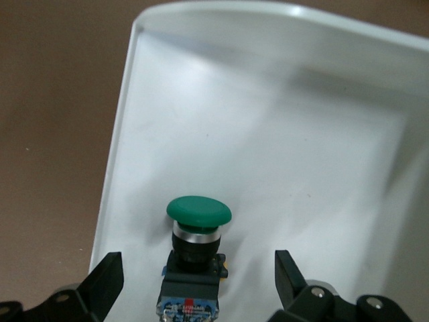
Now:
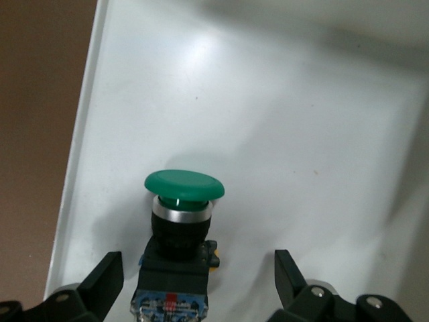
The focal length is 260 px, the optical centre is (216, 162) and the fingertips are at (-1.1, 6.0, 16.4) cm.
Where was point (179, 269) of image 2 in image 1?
[195, 279]
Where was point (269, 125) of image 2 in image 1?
[268, 156]
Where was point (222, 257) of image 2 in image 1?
[231, 267]
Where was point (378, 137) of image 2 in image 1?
[363, 164]
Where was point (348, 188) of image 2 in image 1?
[337, 209]
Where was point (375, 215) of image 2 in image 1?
[360, 231]
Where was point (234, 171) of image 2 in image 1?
[240, 195]
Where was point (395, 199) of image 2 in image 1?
[377, 218]
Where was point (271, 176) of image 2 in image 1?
[271, 199]
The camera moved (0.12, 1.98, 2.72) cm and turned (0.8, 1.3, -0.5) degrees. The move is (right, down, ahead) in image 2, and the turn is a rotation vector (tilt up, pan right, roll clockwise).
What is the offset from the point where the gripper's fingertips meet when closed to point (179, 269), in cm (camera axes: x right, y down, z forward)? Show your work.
Match in image 1: (195, 279)
Lens distortion: small, but the parallax is too slight for a reliable depth
Estimated depth ≈ 12.1 cm
Right of the camera = (x − centre x) × depth / focal length = (179 − 216) × 12.1 / 260 = -1.7 cm
Down from the camera = (y − centre y) × depth / focal length = (269 − 162) × 12.1 / 260 = 5.0 cm
Offset = (right, down, depth) − fingertips = (-1.7, 5.0, 12.1) − (-1.1, 6.0, 16.4) = (-0.6, -1.0, -4.3) cm
Between the fingers? maybe
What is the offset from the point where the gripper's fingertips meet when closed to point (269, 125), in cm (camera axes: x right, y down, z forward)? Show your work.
Match in image 1: (268, 156)
Lens distortion: small
Without the rotation = (268, 156) rotated by (-0.8, -1.3, 0.5) degrees = (262, 160)
Shift in y = 160 − 125 = 35 px
Pixels from centre = 160 − 162 = -2 px
Depth = (focal length × move down − pixels from centre × move ahead) / shift = (260 × 1.98 − (-2) × 2.72) / 35 = (514.8 − (-5.44)) / 35 = 520.24 / 35 = 14.9 cm
Right of the camera = (x − centre x) × depth / focal length = (269 − 216) × 14.9 / 260 = 3.0 cm
Down from the camera = (y − centre y) × depth / focal length = (125 − 162) × 14.9 / 260 = -2.1 cm
Offset = (right, down, depth) − fingertips = (3.0, -2.1, 14.9) − (-1.1, 6.0, 16.4) = (4.1, -8.1, -1.5) cm
Between the fingers? no
